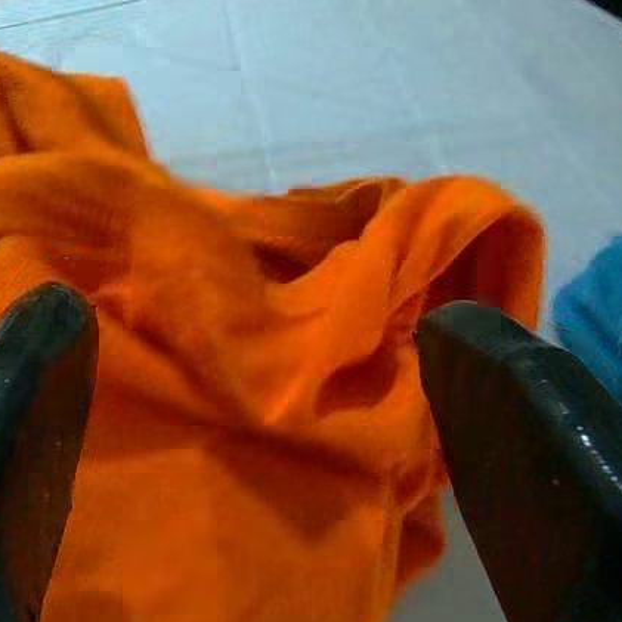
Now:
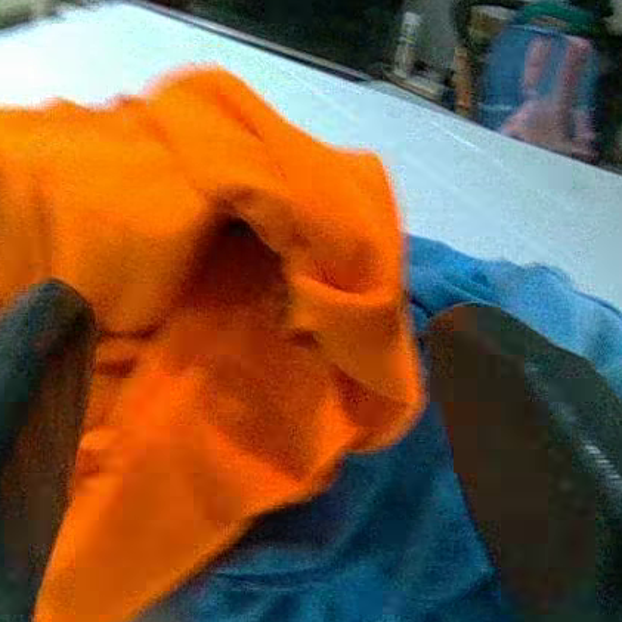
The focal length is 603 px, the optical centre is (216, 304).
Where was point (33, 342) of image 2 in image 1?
on the gripper
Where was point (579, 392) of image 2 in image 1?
on the gripper
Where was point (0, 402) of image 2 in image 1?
on the gripper
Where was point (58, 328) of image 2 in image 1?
on the gripper
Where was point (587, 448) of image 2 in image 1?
on the gripper
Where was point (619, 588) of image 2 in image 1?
on the gripper
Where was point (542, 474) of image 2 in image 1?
on the gripper
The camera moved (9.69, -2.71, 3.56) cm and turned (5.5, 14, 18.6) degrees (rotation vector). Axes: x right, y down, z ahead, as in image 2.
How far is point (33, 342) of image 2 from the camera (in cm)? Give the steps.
Match in image 1: it moves with the camera, so can't triangulate
Estimated depth ≈ 7.7 cm
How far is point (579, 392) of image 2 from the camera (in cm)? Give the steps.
Match in image 1: it moves with the camera, so can't triangulate
Estimated depth ≈ 6.9 cm
